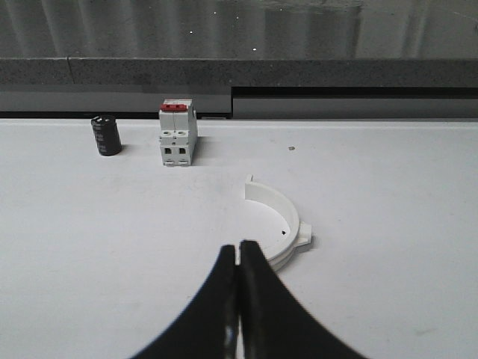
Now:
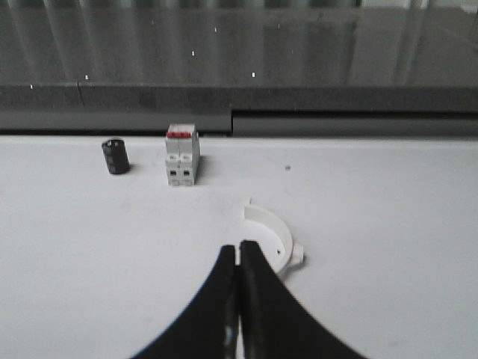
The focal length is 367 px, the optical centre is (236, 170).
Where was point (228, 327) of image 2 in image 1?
on the gripper
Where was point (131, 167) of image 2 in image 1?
[124, 147]
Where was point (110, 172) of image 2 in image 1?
[101, 153]
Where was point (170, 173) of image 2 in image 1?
[165, 150]
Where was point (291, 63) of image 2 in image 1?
[295, 40]
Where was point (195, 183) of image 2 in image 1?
[192, 163]
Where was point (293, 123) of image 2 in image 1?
[297, 102]
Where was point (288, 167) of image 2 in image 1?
[292, 148]
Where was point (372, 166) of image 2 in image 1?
[382, 146]
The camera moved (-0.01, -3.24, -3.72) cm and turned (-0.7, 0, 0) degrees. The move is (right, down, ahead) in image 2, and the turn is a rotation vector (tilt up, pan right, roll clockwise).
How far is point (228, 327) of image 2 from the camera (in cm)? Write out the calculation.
In image 1: it moves with the camera, so can't triangulate
Estimated depth ≈ 7.2 cm
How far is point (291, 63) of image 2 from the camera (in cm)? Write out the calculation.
In image 1: (295, 40)
Lens distortion: small
With the camera's turn undone = (295, 40) rotated by (0.7, 0, 0) degrees = (295, 35)
Shift in y = 35 − 63 = -28 px
Pixels from centre = 35 − 170 = -135 px
Depth = (focal length × move down − pixels from centre × move ahead) / shift = (367 × (-3.24) − (-135) × (-3.72)) / (-28) = (-1189.08 − 502.2) / (-28) = -1691.28 / (-28) = 60.4 cm
